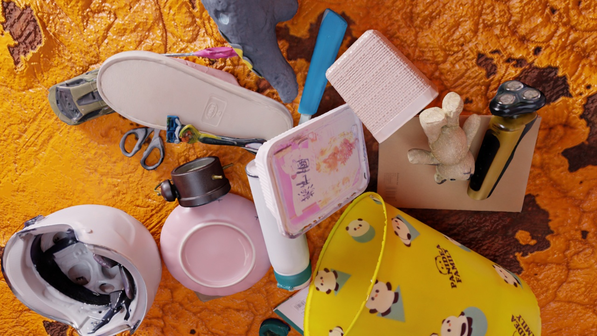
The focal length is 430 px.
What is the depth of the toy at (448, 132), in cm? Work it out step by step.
Opposite edges: (451, 91), (450, 180)
True size parallel to the image plane ~ 11.1 cm
Size in the image = sqrt((451 - 450)**2 + (180 - 91)**2) = 89 px
Distance from the camera = focal length * true size / size in the image = 430 * 11.1 / 89 = 53.6 cm
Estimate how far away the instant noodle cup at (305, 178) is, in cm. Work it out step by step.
Opposite edges: (263, 196), (365, 145)
True size parallel to the image plane ~ 15.3 cm
Size in the image = sqrt((365 - 263)**2 + (196 - 145)**2) = 114 px
Distance from the camera = focal length * true size / size in the image = 430 * 15.3 / 114 = 57.7 cm
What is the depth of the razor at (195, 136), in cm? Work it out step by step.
Opposite edges: (166, 128), (266, 140)
True size parallel to the image plane ~ 13.9 cm
Size in the image = sqrt((266 - 166)**2 + (140 - 128)**2) = 101 px
Distance from the camera = focal length * true size / size in the image = 430 * 13.9 / 101 = 59.2 cm
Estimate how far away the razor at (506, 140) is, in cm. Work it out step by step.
Opposite edges: (531, 86), (467, 194)
True size parallel to the image plane ~ 16.4 cm
Size in the image = sqrt((531 - 467)**2 + (194 - 86)**2) = 126 px
Distance from the camera = focal length * true size / size in the image = 430 * 16.4 / 126 = 56.0 cm
